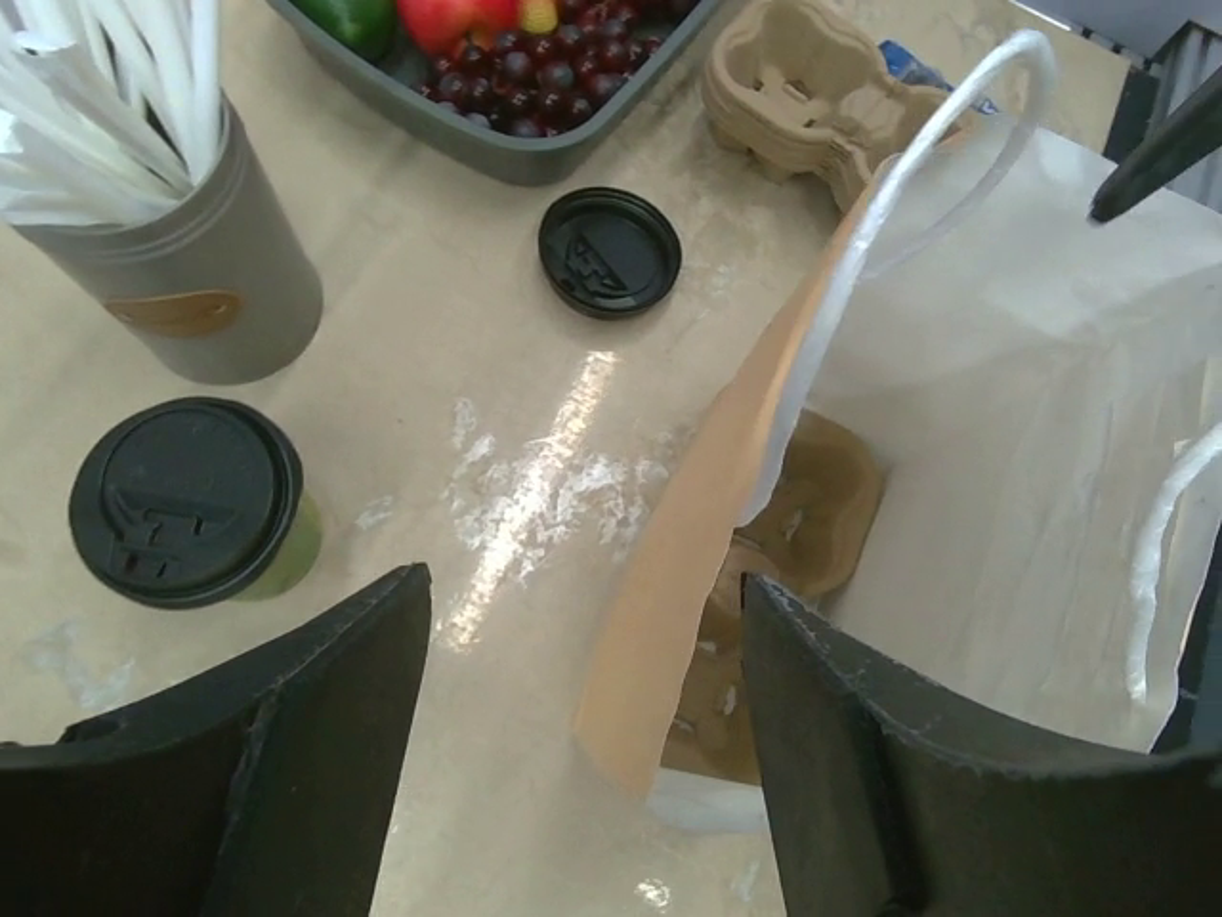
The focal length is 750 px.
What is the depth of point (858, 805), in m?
0.077
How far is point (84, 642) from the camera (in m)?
0.387
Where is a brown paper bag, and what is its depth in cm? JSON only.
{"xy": [1024, 373], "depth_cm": 30.7}
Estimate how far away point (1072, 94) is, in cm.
60.2
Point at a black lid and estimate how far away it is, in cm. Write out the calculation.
Location: (184, 501)
Opposite edges: (132, 599), (235, 403)
Apparent span = sqrt((235 - 132)**2 + (599 - 403)**2) = 221 px
True span ~ 8.8 cm
Distance = focal length * true span / apparent span = 750 * 8.8 / 221 = 29.9 cm
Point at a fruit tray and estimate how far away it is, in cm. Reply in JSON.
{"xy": [388, 85], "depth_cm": 43.6}
